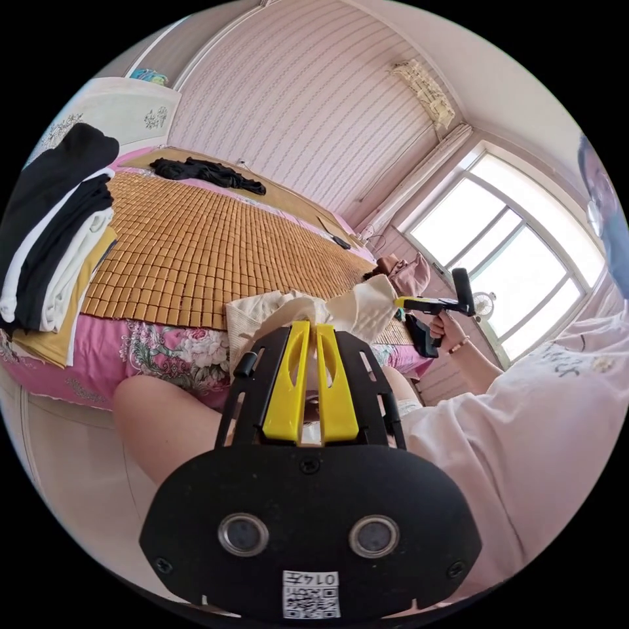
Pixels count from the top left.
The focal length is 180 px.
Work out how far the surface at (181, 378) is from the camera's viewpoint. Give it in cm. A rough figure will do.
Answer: It's 31 centimetres away.
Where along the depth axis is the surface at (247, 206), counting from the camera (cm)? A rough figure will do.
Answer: Looks like 94 centimetres.
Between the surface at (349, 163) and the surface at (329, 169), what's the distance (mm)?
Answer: Somewhere around 282 millimetres.
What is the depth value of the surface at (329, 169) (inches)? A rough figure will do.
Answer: The camera is 72 inches from the surface at (329, 169).
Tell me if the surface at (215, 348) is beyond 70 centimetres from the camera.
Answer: No.
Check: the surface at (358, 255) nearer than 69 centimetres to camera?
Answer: No.
